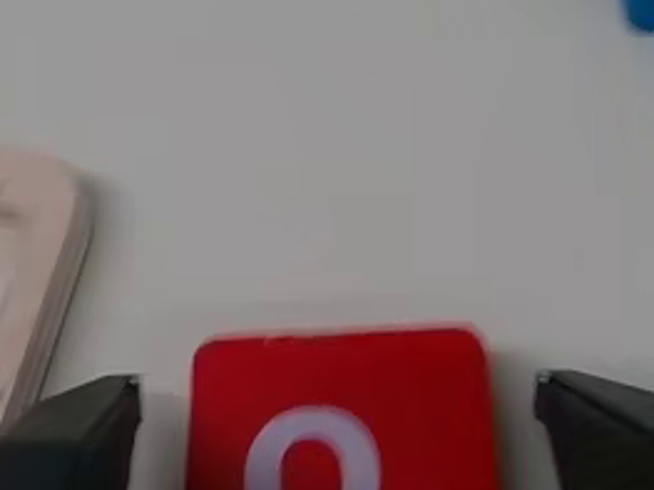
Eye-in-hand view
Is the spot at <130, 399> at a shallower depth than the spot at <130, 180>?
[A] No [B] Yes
[B] Yes
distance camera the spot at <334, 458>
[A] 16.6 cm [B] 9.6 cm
[B] 9.6 cm
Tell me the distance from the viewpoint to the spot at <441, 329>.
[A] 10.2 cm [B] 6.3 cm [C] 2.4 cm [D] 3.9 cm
[A] 10.2 cm
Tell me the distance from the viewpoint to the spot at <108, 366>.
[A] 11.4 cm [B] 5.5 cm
[A] 11.4 cm
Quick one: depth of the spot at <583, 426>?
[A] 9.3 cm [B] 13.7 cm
[A] 9.3 cm
